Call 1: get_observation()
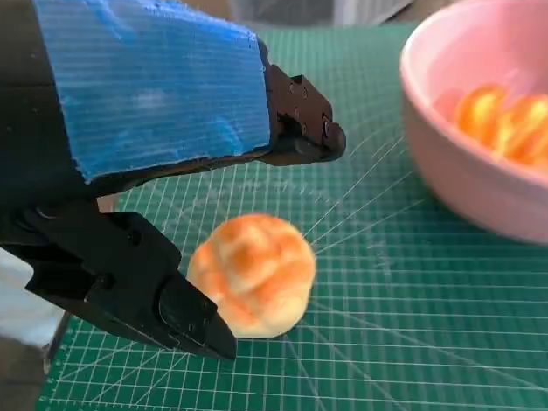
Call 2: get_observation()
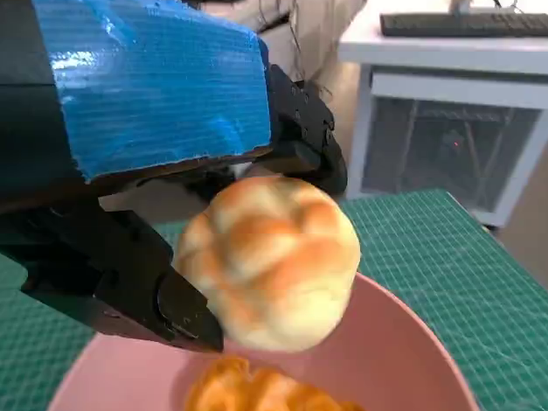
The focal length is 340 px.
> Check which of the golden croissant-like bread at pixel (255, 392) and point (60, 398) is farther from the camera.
golden croissant-like bread at pixel (255, 392)
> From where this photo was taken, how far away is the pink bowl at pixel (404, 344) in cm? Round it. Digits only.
20
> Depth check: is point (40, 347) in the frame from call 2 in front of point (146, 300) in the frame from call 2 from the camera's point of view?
Nope.
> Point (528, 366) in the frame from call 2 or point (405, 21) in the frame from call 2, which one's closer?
point (528, 366) in the frame from call 2
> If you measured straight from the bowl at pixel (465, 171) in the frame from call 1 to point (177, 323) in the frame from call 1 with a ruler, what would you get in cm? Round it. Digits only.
15
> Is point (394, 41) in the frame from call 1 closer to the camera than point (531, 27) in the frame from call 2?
Yep.
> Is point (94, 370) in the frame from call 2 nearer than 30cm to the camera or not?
Yep.
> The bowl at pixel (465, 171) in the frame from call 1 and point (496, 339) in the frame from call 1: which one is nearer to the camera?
bowl at pixel (465, 171) in the frame from call 1
